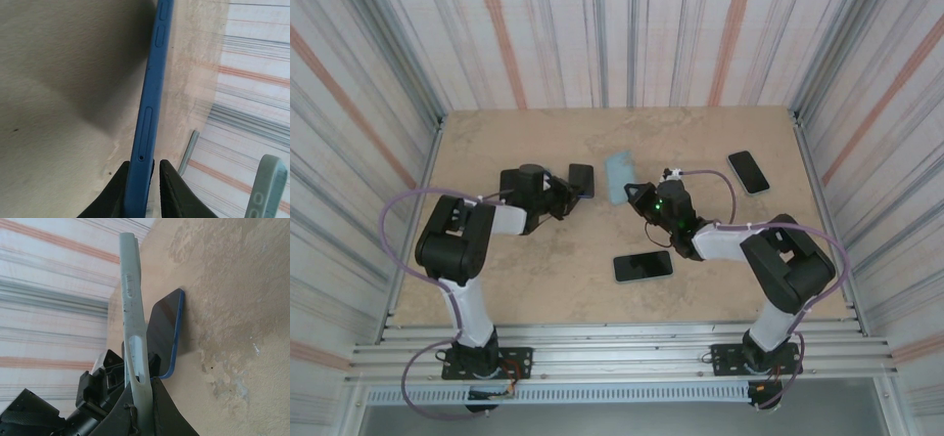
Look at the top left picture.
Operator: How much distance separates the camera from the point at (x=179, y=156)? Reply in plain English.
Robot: The depth is 447 millimetres.
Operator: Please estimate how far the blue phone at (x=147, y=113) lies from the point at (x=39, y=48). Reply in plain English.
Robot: Just about 49 millimetres.
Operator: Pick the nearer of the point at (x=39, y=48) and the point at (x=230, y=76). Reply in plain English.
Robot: Looks like the point at (x=39, y=48).
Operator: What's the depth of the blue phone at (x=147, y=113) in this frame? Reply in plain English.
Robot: 72 millimetres from the camera.
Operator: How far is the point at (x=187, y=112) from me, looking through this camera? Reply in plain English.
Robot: Around 355 millimetres.
